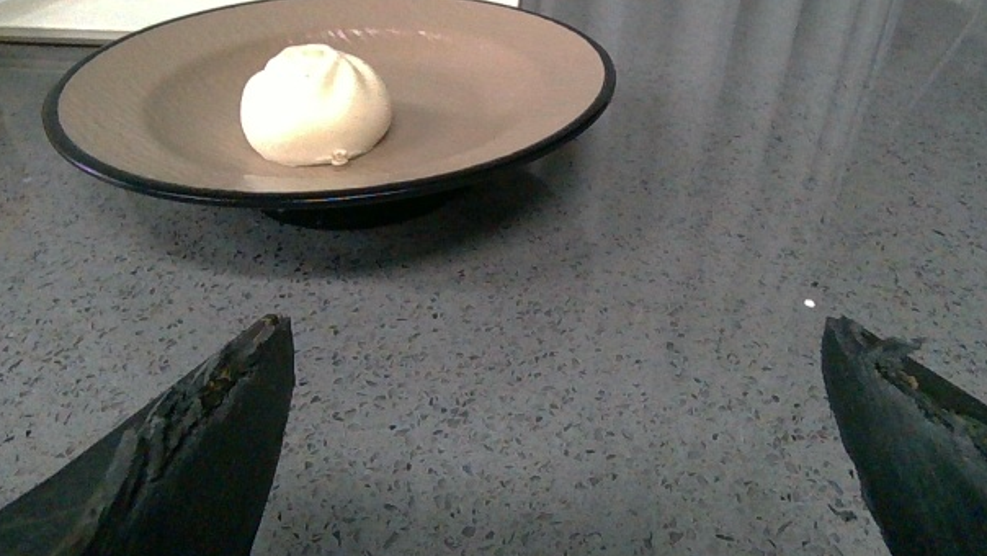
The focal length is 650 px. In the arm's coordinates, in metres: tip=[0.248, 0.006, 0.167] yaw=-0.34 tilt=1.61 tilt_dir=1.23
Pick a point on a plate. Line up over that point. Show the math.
Plate: at (495, 84)
Where the gripper would land: below the picture
Error right in the picture ≈ -0.007 m
Error up in the picture ≈ 0.219 m
Picture right, in the arm's axes = (cos(yaw), sin(yaw)) = (cos(-0.34), sin(-0.34)) = (0.943, -0.333)
Picture up, in the arm's axes = (-sin(yaw), cos(yaw)) = (0.333, 0.943)
Move = error right × picture right + error up × picture up = -0.007 × (0.943, -0.333) + 0.219 × (0.333, 0.943) = (0.066, 0.209) m
Goal = tip + move = (0.248, 0.006) + (0.066, 0.209) = (0.314, 0.215) m
Length of the move = √(0.066² + 0.209²) = 0.219 m
Lined up already (within 0.02 m)? 0.219 ≥ 0.02, so no
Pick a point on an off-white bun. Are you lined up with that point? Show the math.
Off-white bun: at (314, 108)
Where the gripper would land: below the picture
Error right in the picture ≈ -0.072 m
Error up in the picture ≈ 0.144 m
Picture right, in the arm's axes = (cos(yaw), sin(yaw)) = (cos(-0.34), sin(-0.34)) = (0.943, -0.333)
Picture up, in the arm's axes = (-sin(yaw), cos(yaw)) = (0.333, 0.943)
Move = error right × picture right + error up × picture up = -0.072 × (0.943, -0.333) + 0.144 × (0.333, 0.943) = (-0.020, 0.160) m
Goal = tip + move = (0.248, 0.006) + (-0.020, 0.160) = (0.228, 0.166) m
Length of the move = √((-0.020)² + 0.160²) = 0.161 m
Lined up (within 0.02 m)? 0.161 ≥ 0.02, so no
